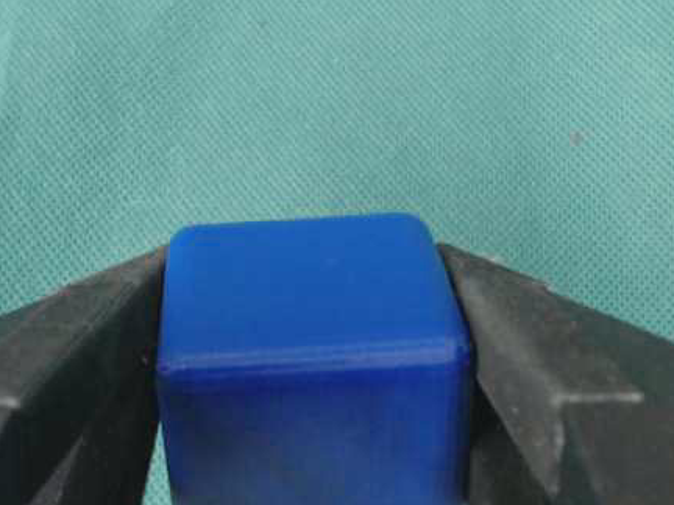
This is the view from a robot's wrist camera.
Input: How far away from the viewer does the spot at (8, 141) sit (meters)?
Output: 0.221 meters.
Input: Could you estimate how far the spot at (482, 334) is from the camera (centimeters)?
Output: About 12.5 centimeters from the camera.
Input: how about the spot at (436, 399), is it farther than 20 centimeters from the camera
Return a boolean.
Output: False
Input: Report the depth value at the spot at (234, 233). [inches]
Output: Maybe 5.7 inches.
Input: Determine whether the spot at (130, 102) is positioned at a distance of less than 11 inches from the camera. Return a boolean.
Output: True
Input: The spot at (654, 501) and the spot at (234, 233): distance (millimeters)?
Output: The distance is about 77 millimeters.
